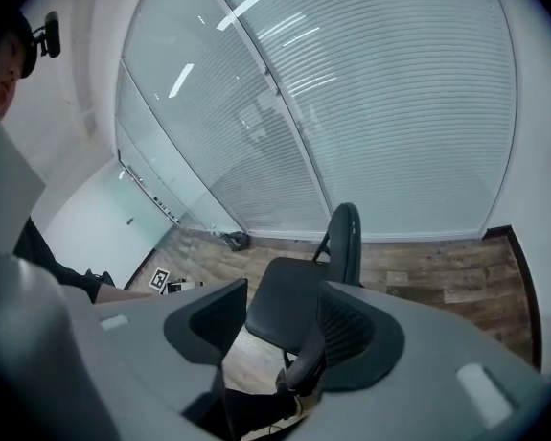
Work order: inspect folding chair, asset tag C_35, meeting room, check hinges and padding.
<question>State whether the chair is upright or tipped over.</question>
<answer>Upright</answer>
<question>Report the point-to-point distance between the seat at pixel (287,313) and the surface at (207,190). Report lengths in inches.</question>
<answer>51.5 inches</answer>
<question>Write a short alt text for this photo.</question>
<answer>A wide-angle view from a gripper shows a black chair on a wood-look floor in front of a glass partition with blinds.</answer>
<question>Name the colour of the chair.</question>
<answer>The chair is black.</answer>
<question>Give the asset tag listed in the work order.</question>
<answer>C_35</answer>
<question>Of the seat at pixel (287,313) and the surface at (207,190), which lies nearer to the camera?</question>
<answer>The seat at pixel (287,313)</answer>
